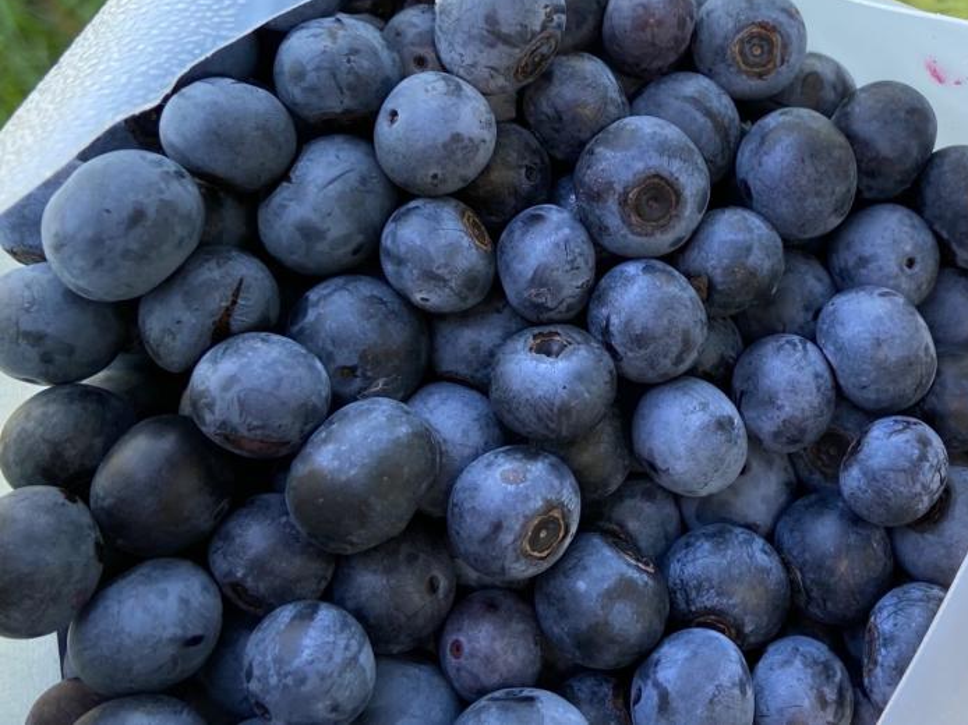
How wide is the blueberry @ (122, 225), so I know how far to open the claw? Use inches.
0.7

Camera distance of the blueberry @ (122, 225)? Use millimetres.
175

